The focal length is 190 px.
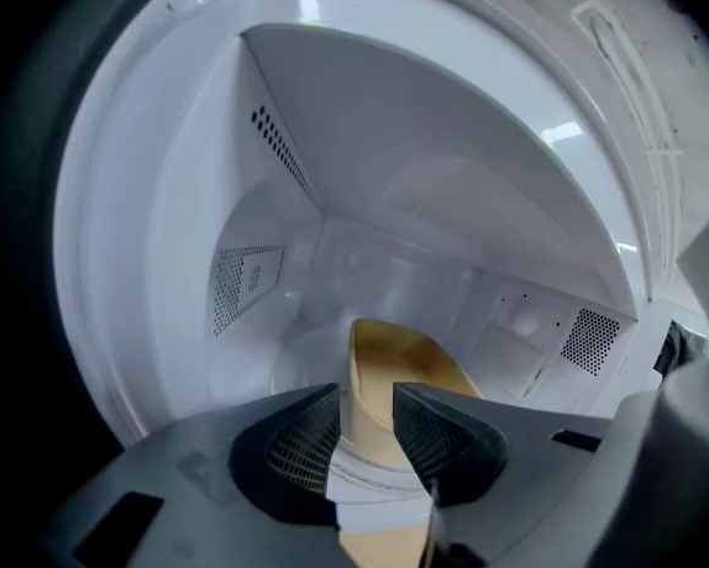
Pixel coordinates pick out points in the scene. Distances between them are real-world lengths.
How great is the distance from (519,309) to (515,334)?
0.110 feet

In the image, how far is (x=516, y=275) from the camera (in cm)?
20.5

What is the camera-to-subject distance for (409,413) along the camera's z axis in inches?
3.00

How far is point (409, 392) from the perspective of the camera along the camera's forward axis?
0.079 meters

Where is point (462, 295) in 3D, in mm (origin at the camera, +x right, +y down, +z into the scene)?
(200, 20, 314)

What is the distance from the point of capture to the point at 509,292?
0.714ft

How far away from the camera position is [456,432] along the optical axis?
0.161ft

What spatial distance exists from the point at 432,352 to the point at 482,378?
9.9 centimetres

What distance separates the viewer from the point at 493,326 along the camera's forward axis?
22.6 cm

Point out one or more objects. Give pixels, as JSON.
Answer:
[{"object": "glass turntable", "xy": [367, 474]}, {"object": "tan container", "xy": [404, 363]}]

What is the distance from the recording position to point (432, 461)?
0.054 m

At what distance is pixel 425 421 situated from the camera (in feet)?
0.210

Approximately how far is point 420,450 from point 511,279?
26.7cm

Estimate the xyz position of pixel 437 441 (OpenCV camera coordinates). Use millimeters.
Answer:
(32, 63, 56)
